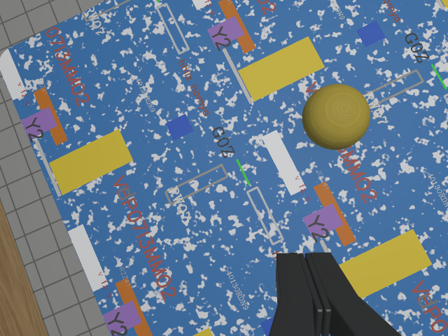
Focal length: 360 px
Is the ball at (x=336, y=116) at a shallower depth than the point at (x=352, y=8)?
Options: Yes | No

Yes

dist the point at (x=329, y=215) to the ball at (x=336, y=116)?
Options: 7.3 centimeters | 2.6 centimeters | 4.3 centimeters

7.3 centimeters

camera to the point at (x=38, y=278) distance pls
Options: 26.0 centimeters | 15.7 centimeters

26.0 centimeters

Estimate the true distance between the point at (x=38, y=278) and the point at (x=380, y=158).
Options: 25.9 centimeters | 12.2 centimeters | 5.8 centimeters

25.9 centimeters

